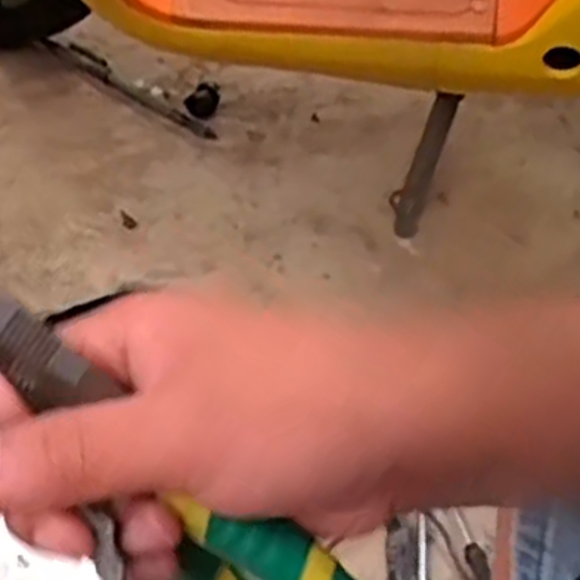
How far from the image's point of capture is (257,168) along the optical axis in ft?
4.333

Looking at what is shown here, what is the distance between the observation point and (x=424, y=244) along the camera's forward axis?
1.326 metres

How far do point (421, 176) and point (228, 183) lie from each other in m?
0.268

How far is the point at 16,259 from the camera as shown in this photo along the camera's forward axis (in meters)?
1.159

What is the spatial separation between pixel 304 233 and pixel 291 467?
1.020m

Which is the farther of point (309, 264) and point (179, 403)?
point (309, 264)

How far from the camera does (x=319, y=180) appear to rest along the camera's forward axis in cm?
132.5

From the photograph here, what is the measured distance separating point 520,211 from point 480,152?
0.108 m

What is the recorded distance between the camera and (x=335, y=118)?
1.477 m

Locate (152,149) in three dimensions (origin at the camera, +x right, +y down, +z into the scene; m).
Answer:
(-0.183, -0.185, 1.327)

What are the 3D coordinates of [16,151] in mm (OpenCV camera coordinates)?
(-358, -179, 1306)

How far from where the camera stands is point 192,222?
1.187 meters

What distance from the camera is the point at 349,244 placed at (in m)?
1.271

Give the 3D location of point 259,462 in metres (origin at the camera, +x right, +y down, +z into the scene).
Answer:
(-0.008, 0.045, 0.244)

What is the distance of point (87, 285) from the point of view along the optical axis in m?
1.122

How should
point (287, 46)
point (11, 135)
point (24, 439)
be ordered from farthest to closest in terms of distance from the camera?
point (11, 135), point (287, 46), point (24, 439)

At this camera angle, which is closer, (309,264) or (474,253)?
(309,264)

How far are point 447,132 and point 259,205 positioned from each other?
0.318 meters

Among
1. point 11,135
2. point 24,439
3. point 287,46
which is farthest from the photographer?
point 11,135

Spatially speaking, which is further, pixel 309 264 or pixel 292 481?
pixel 309 264

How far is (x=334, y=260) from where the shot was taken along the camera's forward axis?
1.228m

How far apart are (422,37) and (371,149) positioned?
26.7 cm

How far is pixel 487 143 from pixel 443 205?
0.523 ft
